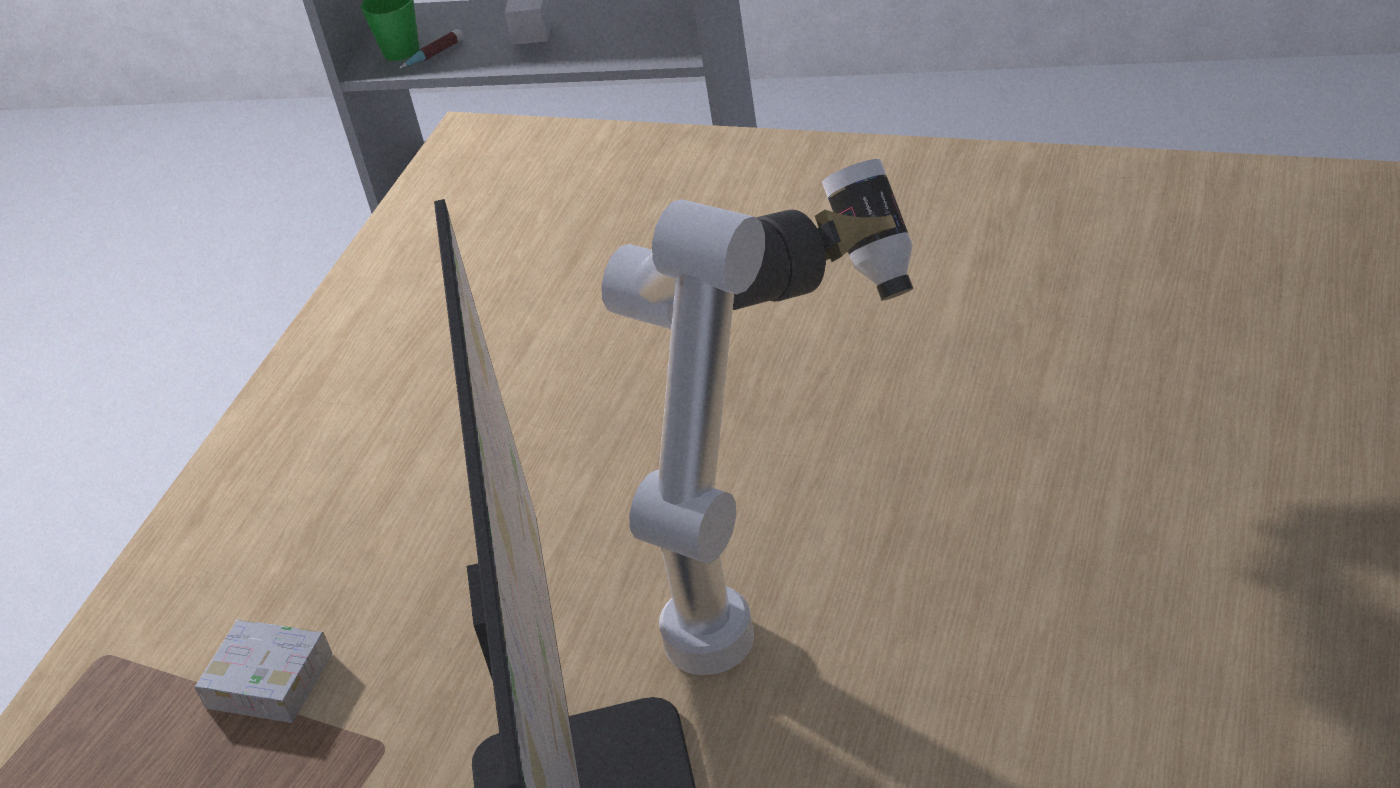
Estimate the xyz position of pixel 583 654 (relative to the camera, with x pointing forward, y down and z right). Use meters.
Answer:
(1.464, 0.220, -0.098)

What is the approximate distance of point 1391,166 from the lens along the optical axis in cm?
181.3

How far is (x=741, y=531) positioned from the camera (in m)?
1.547

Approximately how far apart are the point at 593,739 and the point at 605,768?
3.1 cm

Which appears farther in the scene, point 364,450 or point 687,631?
point 364,450

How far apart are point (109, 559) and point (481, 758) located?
5.715 ft

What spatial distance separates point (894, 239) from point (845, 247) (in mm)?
69

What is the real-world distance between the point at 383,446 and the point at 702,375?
20.48 inches

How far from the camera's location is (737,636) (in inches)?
55.59

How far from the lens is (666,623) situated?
1.430 m

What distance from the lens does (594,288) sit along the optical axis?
185.0cm

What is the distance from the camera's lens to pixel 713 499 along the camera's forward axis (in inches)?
52.13

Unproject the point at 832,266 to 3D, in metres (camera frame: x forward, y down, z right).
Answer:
(1.820, -0.134, 0.139)

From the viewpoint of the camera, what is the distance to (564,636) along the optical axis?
4.863ft

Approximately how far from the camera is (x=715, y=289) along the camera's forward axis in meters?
1.272

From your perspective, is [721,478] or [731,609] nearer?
[731,609]
